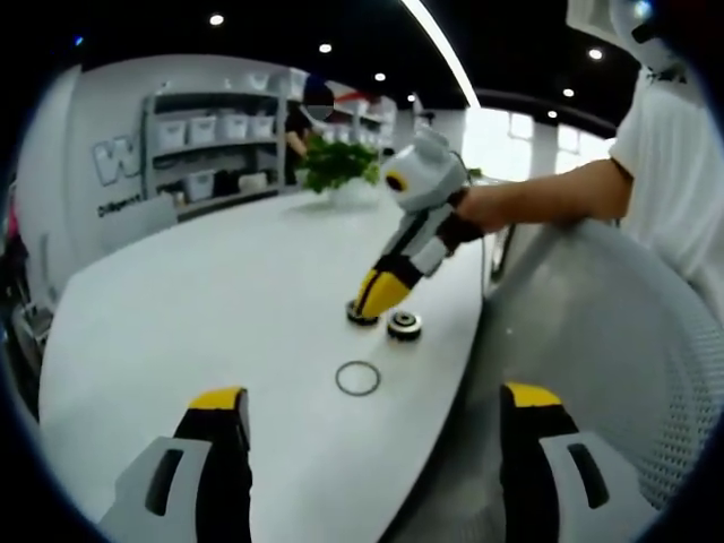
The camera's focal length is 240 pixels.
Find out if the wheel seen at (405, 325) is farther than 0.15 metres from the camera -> yes
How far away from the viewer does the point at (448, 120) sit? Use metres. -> 4.229 metres or so.
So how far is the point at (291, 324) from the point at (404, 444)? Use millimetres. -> I'd say 203 millimetres.
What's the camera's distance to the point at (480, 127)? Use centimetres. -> I'd estimate 394.2 centimetres.
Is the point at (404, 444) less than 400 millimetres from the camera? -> yes
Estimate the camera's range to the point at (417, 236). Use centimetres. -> Its depth is about 22.0 centimetres.
